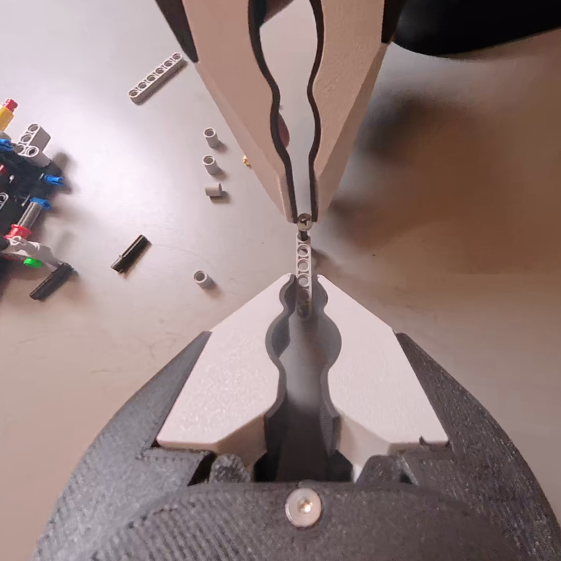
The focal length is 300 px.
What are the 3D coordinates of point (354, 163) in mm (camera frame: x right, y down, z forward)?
(46, -70, 182)

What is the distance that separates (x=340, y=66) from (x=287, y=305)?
8.4cm

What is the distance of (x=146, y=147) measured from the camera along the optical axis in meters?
0.201

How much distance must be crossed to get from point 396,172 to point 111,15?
245mm

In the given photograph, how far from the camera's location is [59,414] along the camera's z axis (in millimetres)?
145

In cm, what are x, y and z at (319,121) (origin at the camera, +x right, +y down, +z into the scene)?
(1.5, -5.7, 11.2)

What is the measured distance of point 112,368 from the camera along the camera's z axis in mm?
151

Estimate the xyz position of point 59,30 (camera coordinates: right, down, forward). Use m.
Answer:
(-0.159, -0.180, 0.248)

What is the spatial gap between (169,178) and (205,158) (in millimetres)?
26

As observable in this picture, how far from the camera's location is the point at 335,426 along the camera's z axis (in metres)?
0.067

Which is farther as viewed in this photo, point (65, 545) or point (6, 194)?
point (6, 194)

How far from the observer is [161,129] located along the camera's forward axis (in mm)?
205

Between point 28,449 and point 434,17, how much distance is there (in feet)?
1.094

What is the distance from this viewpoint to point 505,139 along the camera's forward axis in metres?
0.178

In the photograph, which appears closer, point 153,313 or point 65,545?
point 65,545

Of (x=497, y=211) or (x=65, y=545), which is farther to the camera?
(x=497, y=211)

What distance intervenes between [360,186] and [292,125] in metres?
0.062

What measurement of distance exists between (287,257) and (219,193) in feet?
0.180

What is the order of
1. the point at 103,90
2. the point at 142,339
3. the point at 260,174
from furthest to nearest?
the point at 103,90, the point at 142,339, the point at 260,174

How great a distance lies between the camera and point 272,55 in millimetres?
222

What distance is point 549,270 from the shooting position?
145 mm

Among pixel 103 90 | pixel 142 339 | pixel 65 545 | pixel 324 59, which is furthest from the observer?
pixel 103 90

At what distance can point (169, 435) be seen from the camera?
0.213ft
